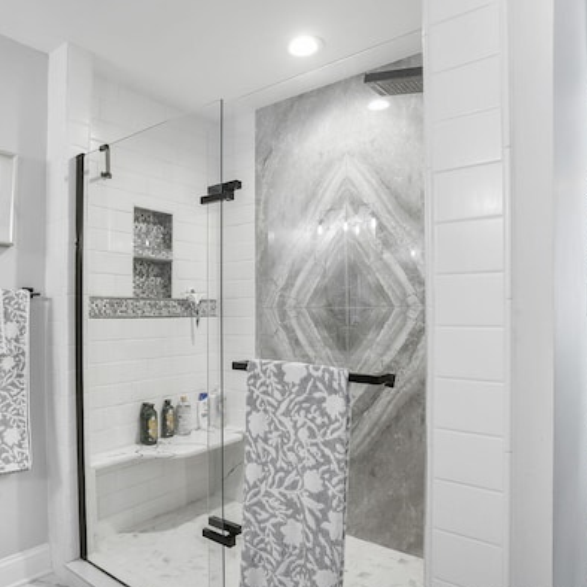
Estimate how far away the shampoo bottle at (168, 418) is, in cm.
180.7
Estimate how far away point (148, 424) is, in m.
1.884
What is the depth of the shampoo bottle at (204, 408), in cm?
167.9
